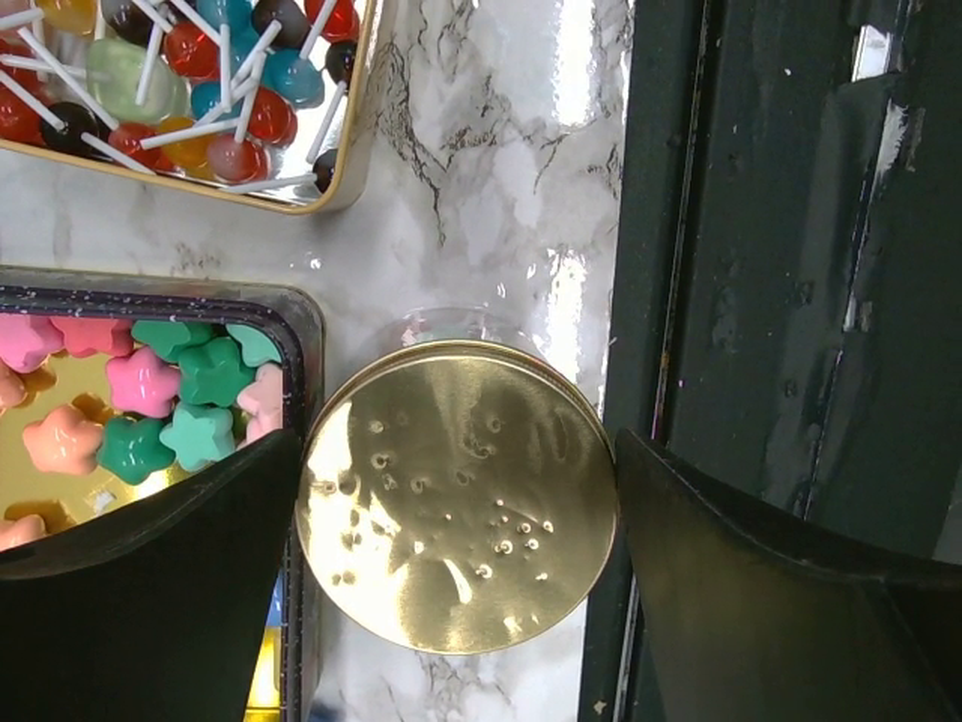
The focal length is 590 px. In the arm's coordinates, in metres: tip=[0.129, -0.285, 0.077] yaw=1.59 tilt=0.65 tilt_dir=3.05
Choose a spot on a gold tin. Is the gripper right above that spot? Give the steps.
Gold tin: at (456, 515)
Where the gripper would land: (459, 442)
Error right in the image ≈ -0.001 m
Error up in the image ≈ -0.019 m
Image right, in the arm's axes = (cos(yaw), sin(yaw)) = (cos(1.59), sin(1.59)) = (-0.019, 1.000)
Image up, in the arm's axes = (-sin(yaw), cos(yaw)) = (-1.000, -0.019)
Move = error right · image right + error up · image up = -0.001 · (-0.019, 1.000) + (-0.019) · (-1.000, -0.019) = (0.019, -0.001) m
New position = tip + move = (0.129, -0.285) + (0.019, -0.001) = (0.148, -0.286) m
Length of the move = √(0.019² + (-0.001)²) = 0.019 m
Lined up (within 0.02 m)? 0.019 < 0.02, so yes
